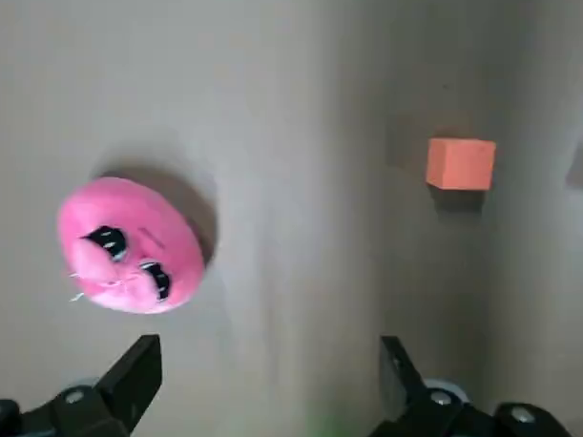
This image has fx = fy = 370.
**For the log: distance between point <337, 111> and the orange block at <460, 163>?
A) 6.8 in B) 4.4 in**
A

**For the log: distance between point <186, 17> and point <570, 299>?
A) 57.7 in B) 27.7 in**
B

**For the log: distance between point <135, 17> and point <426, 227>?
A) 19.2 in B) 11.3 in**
A

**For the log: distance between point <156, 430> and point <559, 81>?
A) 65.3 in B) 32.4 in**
B

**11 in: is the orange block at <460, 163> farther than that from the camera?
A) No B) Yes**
B

